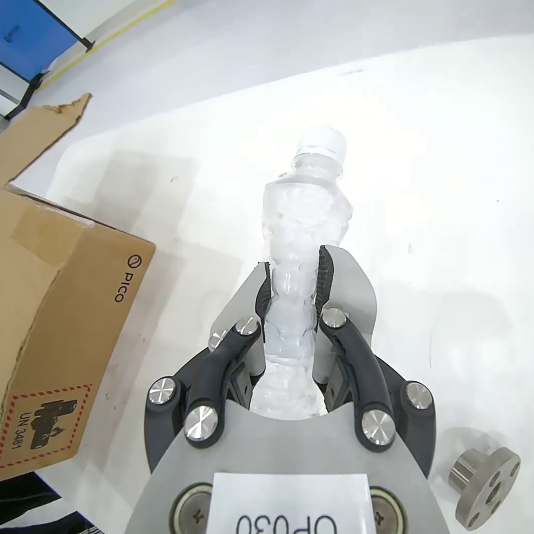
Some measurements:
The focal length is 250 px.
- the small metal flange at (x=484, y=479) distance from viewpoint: 5.0 in
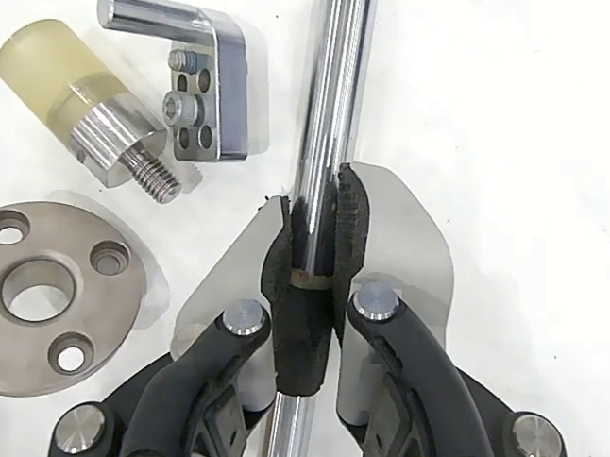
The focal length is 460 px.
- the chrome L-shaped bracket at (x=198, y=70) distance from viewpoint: 4.9 in
